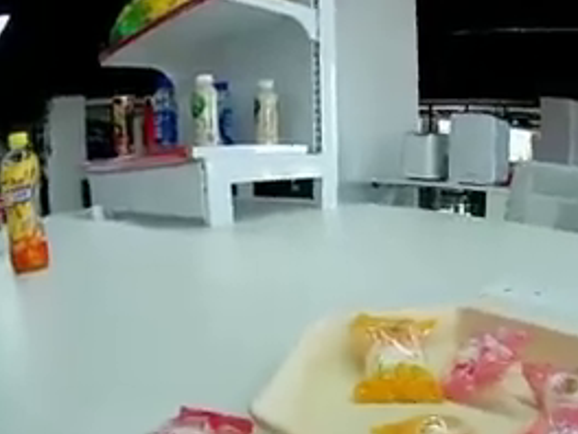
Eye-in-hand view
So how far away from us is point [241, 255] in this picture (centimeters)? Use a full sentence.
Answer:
Point [241, 255] sits 66.0 cm from the camera.
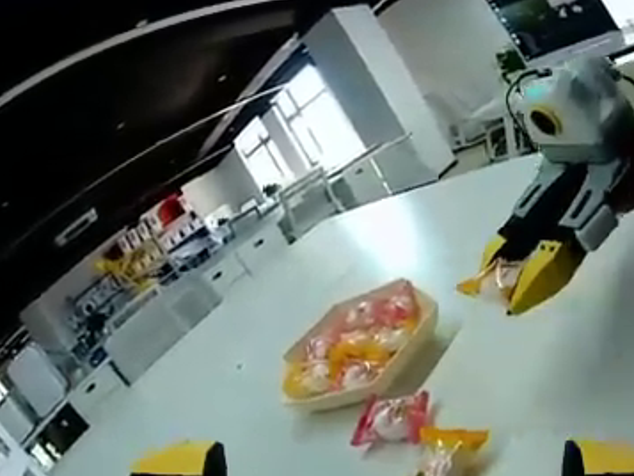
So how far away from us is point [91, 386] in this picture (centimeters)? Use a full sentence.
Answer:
Point [91, 386] sits 183.7 cm from the camera.
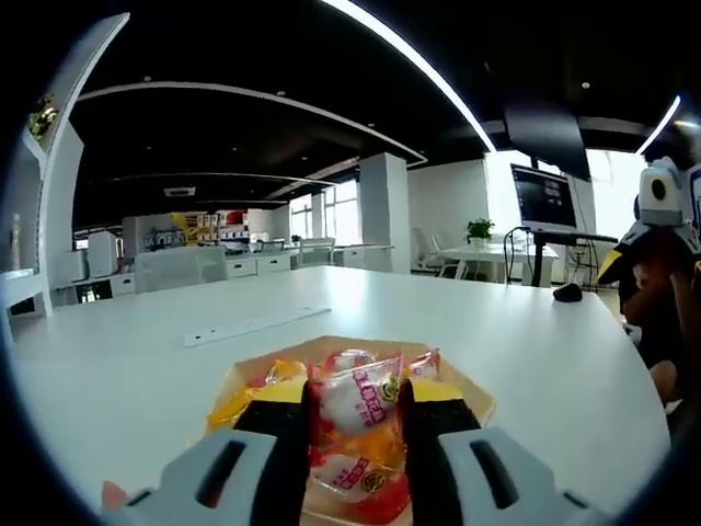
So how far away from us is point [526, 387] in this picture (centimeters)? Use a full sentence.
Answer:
Point [526, 387] sits 15.8 cm from the camera.
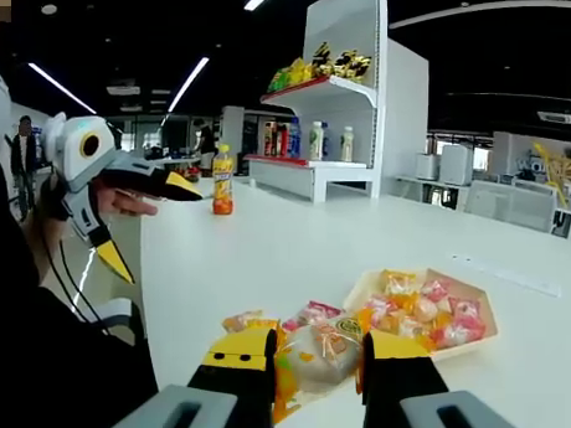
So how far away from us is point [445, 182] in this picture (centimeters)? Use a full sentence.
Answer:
Point [445, 182] sits 222.7 cm from the camera.
